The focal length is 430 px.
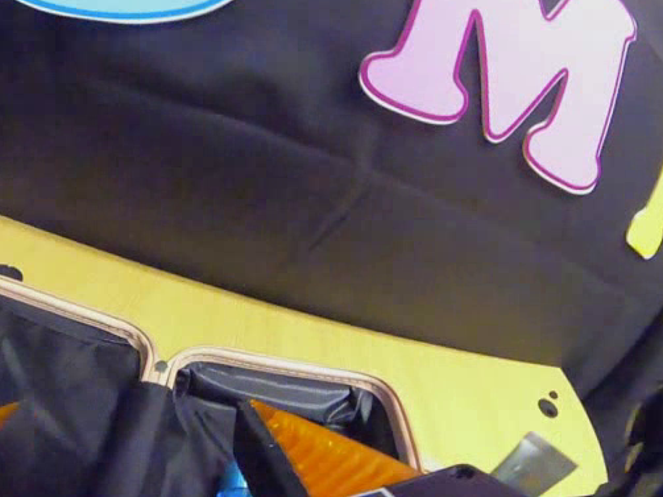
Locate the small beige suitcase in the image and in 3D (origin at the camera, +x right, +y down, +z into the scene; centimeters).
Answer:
[8,281], at (-29.5, 4.2, 31.4)

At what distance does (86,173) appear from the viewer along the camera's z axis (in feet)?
1.302

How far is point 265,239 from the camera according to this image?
473 mm

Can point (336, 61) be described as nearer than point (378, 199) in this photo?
Yes

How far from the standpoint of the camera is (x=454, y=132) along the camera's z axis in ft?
1.313

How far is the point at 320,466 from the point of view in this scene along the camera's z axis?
10.7 cm

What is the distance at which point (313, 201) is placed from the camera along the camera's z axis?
0.438 m

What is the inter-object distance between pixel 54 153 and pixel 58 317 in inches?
8.06

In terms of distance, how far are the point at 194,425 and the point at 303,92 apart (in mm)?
339

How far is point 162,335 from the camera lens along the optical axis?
0.441 metres

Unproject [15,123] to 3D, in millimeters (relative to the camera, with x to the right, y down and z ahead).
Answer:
(-319, -152, 337)

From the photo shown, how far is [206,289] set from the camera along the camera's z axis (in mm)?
555

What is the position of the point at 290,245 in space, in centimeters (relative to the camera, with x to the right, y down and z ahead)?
(-4.6, -0.3, 48.2)

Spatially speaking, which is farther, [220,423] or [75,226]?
[75,226]

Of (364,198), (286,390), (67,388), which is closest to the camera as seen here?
(67,388)

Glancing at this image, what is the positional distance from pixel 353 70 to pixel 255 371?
1.032 ft

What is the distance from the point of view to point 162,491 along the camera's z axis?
25.3 centimetres

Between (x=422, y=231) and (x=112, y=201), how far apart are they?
35.4cm
